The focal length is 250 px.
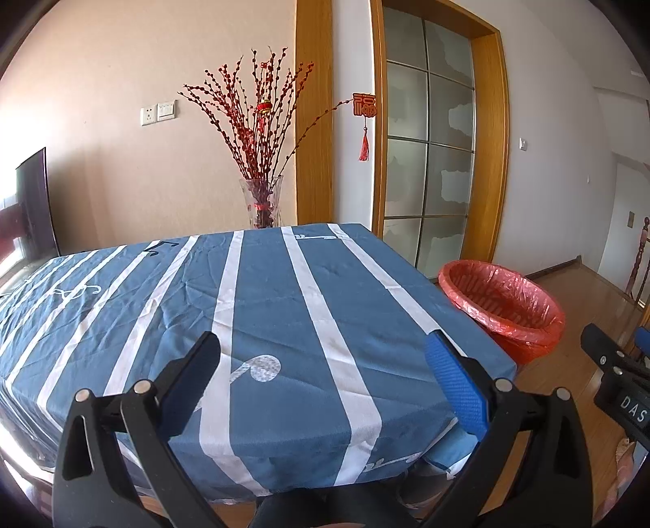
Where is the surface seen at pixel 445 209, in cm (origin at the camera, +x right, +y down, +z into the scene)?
(89.0, -40.5, 162.0)

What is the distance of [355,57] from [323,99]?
0.940 feet

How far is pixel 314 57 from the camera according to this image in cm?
78.3

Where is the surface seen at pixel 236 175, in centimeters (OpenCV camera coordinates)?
(-36.3, -38.0, 96.0)

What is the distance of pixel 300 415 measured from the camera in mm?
193

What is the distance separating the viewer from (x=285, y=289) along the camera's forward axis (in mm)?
393

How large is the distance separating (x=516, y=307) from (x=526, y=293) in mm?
42

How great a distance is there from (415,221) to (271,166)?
1203 millimetres

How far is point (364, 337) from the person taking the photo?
29.0 cm

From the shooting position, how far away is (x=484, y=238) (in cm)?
152.6

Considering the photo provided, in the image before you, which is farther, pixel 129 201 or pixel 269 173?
pixel 129 201

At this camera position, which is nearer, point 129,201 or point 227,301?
point 227,301

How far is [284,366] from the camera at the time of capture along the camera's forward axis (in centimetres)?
24.7

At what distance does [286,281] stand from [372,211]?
2.808ft

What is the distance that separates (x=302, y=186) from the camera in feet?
3.36

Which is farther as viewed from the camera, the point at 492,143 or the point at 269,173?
the point at 492,143

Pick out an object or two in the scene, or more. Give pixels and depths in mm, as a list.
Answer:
- red hanging ornament (365, 107): 517 mm
- blue tablecloth (264, 301): 360 mm
- printed white music note (262, 370): 240 mm

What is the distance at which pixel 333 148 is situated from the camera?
3.232 ft
